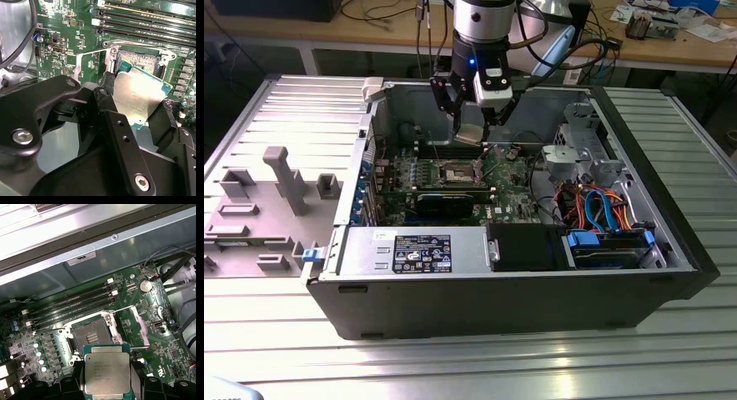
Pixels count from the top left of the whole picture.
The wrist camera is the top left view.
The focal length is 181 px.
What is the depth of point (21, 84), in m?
0.285
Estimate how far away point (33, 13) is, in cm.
21.3
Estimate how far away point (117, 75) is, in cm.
13.5
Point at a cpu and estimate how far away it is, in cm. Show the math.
Position in the image: (137, 93)
Endpoints: (114, 85), (155, 108)
Apparent size = sqrt((155 - 114)^2 + (108 - 85)^2) = 47 px
Real size ≈ 3.9 cm
Distance from the camera = focal length * real size / apparent size = 181 * 3.9 / 47 = 15.0 cm
